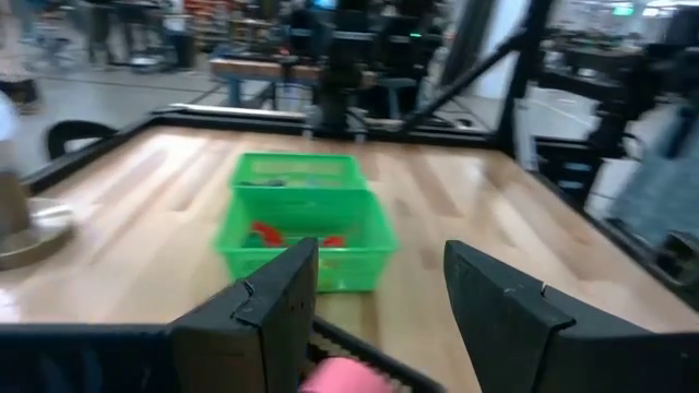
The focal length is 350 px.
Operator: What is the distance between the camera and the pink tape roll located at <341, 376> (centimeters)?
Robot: 19.3 cm
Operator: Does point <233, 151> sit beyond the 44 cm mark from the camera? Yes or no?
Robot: yes
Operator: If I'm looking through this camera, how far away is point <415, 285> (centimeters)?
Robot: 34.9 cm
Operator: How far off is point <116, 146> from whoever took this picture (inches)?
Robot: 23.6 in
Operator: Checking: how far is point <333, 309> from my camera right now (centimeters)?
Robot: 31.3 cm
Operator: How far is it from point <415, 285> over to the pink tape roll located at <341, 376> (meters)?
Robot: 0.171 m
